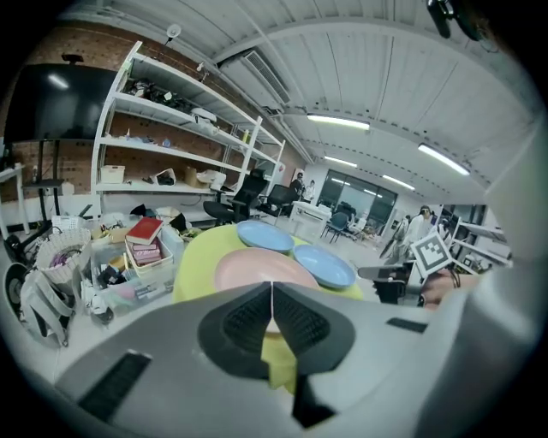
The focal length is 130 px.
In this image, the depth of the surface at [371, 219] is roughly 457.4 centimeters.
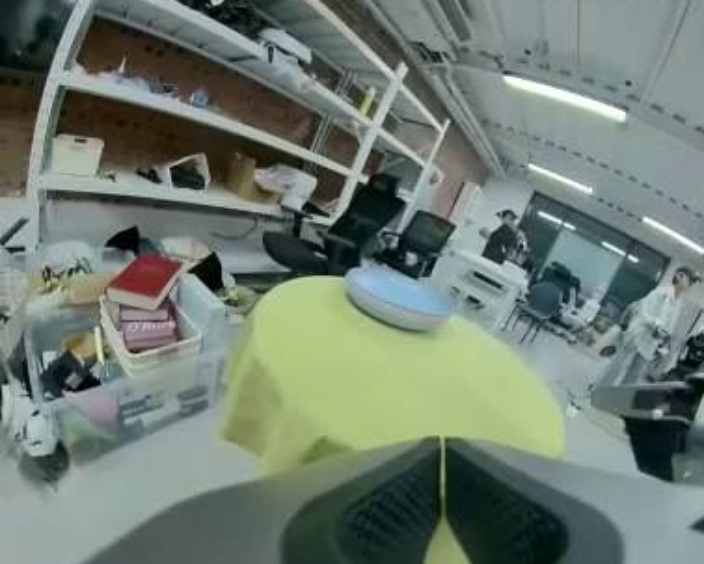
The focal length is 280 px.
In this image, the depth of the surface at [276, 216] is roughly 268.0 centimeters.
